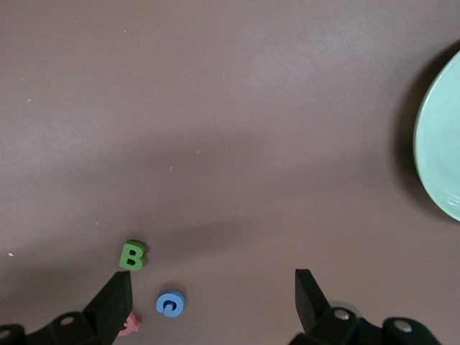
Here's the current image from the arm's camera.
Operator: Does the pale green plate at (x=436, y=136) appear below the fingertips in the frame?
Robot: no
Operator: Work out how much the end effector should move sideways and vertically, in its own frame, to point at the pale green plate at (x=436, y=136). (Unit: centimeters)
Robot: right: 21.6 and up: 8.4
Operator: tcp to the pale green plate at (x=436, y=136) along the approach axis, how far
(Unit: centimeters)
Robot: 11.9
